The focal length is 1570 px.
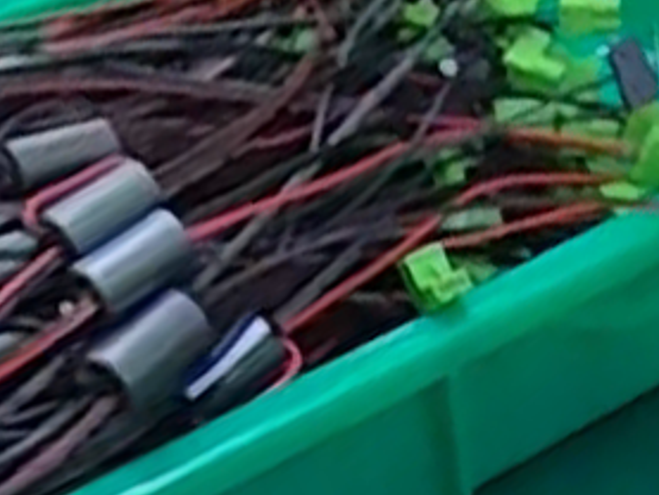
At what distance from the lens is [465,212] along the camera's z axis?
44.5cm

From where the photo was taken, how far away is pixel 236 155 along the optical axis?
433 millimetres

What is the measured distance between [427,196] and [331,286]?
4.0 centimetres

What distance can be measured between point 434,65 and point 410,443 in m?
0.108

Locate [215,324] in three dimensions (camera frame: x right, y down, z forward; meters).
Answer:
(-0.028, 0.019, 0.398)

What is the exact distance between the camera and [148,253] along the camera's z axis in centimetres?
39.4

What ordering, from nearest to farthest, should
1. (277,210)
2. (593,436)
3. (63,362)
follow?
(63,362) → (277,210) → (593,436)

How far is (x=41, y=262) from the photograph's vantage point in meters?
0.394

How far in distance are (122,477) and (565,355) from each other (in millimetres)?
132

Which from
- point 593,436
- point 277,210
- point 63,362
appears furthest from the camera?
point 593,436

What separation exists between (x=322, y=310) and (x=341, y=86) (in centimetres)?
6.8

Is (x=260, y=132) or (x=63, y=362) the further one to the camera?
(x=260, y=132)

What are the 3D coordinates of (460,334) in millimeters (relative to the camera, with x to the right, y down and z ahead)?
(34, 22, 404)

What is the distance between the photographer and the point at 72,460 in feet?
1.246

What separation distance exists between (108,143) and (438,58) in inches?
3.83

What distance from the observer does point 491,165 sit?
450mm

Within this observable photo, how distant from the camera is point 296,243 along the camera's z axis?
41.8cm

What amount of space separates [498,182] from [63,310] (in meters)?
0.131

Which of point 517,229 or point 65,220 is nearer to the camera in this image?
point 65,220

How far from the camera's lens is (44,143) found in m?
0.416

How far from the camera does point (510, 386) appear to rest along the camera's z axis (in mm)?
431

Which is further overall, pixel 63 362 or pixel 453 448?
pixel 453 448

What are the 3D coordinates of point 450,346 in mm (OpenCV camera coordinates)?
(31, 25, 403)
